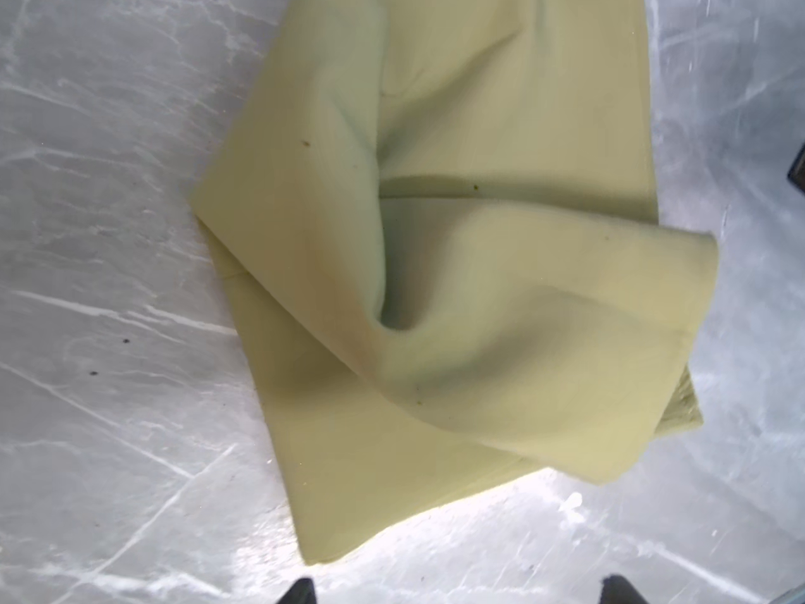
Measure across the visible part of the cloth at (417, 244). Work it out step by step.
Physical size ≈ 20.2 cm
Endpoints: (228, 299), (653, 176)
Size in pixels = sqrt((653 - 228)^2 + (299 - 176)^2) = 442 px
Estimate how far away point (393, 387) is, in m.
0.123
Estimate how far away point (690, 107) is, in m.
0.226
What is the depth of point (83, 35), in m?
0.151
